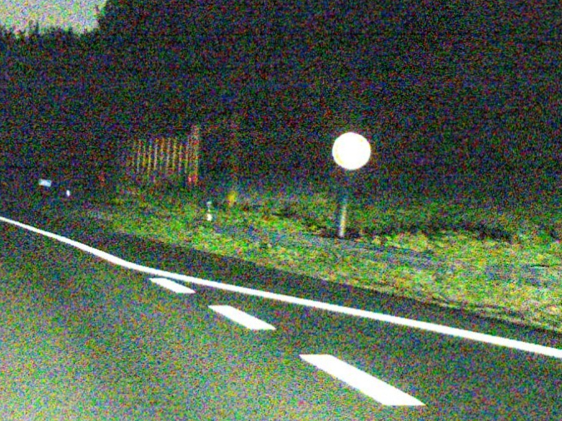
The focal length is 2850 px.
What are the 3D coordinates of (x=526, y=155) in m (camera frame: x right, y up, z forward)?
(4.75, 1.07, 55.62)

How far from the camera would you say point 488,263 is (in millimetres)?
45063

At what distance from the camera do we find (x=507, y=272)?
145 ft

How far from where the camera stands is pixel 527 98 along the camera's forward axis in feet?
194

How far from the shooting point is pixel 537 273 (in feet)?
140

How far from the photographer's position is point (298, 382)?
22.9 meters

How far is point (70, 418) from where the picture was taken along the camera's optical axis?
1890 cm

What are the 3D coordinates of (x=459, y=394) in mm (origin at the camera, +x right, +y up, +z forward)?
(1334, -1369, 21462)

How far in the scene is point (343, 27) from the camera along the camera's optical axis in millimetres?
68966

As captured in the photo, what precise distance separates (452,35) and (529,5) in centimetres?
424

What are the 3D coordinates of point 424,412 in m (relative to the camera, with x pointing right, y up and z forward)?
(0.98, -1.37, 19.55)

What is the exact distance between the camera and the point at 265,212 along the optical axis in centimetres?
7135

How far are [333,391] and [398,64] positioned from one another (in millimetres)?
48224

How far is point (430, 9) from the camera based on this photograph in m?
67.2
